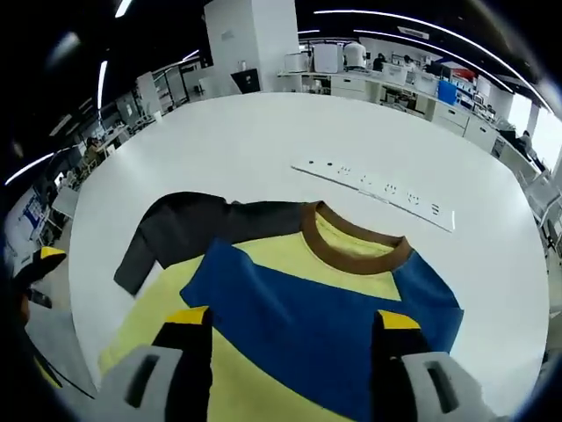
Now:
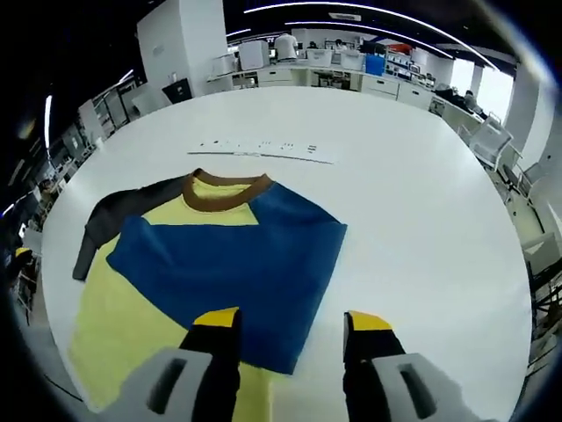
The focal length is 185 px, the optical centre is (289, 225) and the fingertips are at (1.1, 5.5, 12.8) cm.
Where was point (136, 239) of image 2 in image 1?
[232, 278]
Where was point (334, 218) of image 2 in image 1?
[457, 303]
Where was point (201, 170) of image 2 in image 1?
[324, 205]
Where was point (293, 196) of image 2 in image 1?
[431, 273]
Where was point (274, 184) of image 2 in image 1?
[413, 252]
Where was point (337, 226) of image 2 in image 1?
[458, 312]
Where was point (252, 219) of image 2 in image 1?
[395, 293]
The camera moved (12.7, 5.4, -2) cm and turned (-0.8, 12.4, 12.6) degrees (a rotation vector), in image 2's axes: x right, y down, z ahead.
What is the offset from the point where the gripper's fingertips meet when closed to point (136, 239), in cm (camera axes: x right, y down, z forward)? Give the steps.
In image 1: (232, 278)
Lens distortion: too large to triangulate
Depth by eye ≈ 19.0 cm
Right of the camera ≈ -21.0 cm
Down from the camera ≈ 1.9 cm
From the fingertips = (right, down, depth) - fingertips = (-21.0, 1.9, 19.0) - (1.1, 5.5, 12.8) = (-22.1, -3.6, 6.2) cm
Is that point where the fingertips would close? no
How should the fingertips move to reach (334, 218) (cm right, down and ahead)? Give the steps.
In image 1: (457, 303)
Lens distortion: too large to triangulate
Depth by eye ≈ 19.4 cm
Right of the camera = (x - centre x) · depth / focal length = (334 - 289) · 19.4 / 185 = 4.7 cm
Down from the camera = (y - centre y) · depth / focal length = (218 - 225) · 19.4 / 185 = -0.7 cm
From the fingertips = (right, down, depth) - fingertips = (4.7, -0.7, 19.4) - (1.1, 5.5, 12.8) = (3.6, -6.2, 6.6) cm
Is that point where the fingertips would close? no
